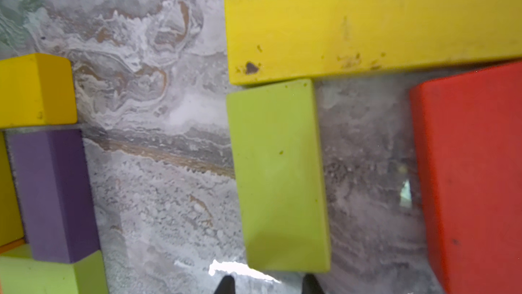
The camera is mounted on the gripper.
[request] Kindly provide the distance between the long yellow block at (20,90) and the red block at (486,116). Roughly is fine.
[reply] 18 centimeters
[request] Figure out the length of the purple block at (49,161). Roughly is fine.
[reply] 6 centimeters
